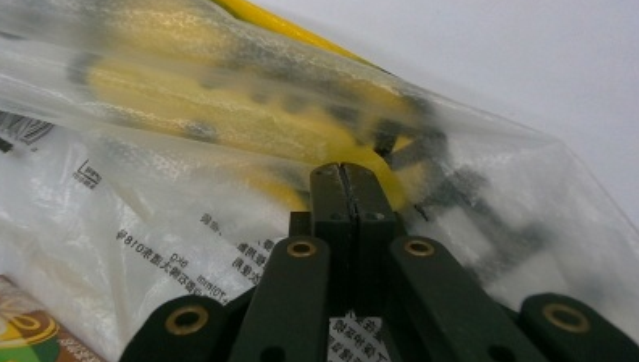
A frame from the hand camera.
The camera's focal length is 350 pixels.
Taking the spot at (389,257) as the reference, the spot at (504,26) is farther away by 5 centimeters.
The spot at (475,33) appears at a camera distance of 13 centimeters.
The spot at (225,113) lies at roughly 11 centimeters from the camera.
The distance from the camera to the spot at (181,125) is 11 centimeters.
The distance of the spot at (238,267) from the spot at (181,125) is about 5 centimeters.
